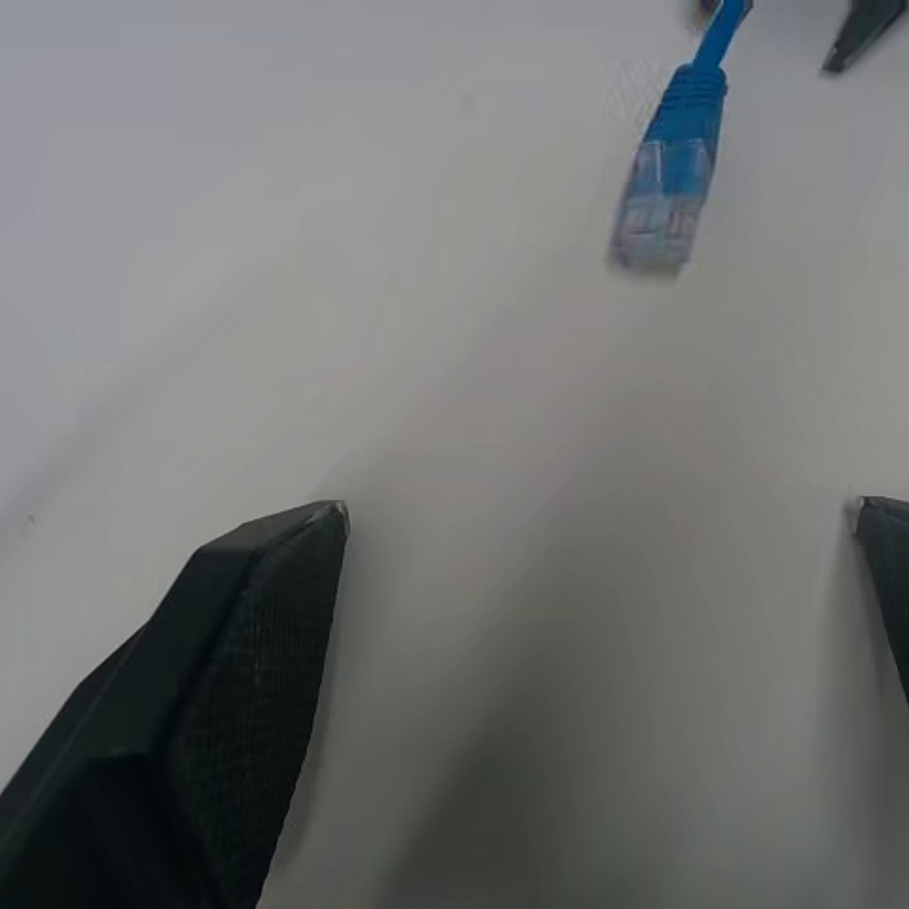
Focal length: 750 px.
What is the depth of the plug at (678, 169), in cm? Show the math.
Actual size ≈ 1.3 cm
Edges: (636, 157), (710, 178)
Size in pixels = √((710 - 636)² + (178 - 157)²) = 77 px
Distance = focal length × actual size / size in pixels = 750 × 1.3 / 77 = 12.7 cm
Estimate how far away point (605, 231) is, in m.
0.122
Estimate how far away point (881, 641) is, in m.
0.095
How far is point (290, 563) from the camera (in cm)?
8.0
